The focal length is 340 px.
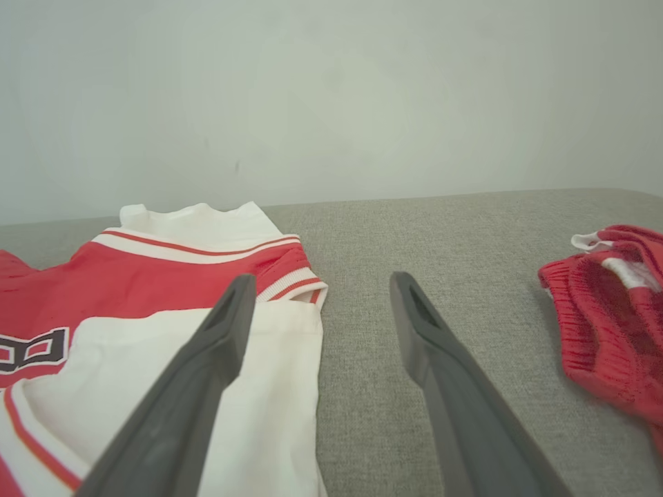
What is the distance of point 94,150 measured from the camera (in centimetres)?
48.6

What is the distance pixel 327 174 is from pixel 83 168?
1.163 ft

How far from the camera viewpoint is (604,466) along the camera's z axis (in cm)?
11.5

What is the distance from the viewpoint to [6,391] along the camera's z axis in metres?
0.141

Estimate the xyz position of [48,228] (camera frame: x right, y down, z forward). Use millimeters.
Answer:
(-295, -21, 350)

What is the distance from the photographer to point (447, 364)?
7.3cm

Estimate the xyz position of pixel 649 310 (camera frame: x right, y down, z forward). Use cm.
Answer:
(13.1, 2.5, 13.3)

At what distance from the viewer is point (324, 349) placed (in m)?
0.170

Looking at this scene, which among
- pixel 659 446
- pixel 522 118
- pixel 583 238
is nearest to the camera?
pixel 659 446

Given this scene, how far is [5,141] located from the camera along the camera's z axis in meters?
0.482

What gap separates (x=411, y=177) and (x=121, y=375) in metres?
0.424

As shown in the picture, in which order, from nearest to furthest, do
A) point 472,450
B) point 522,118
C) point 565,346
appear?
point 472,450
point 565,346
point 522,118

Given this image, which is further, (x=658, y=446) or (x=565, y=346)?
(x=565, y=346)

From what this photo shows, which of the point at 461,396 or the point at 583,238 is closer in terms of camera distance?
the point at 461,396

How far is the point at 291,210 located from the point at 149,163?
0.277 meters

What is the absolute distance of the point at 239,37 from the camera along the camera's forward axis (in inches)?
16.48

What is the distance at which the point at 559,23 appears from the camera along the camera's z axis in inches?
15.66

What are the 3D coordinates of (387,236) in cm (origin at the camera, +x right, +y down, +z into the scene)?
(4.3, -0.9, 26.9)

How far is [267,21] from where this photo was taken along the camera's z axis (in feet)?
1.345

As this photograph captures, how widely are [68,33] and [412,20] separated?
41.5 centimetres

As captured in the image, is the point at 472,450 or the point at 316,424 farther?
the point at 316,424

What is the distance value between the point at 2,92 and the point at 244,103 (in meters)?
0.329

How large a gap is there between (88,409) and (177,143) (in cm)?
41.3
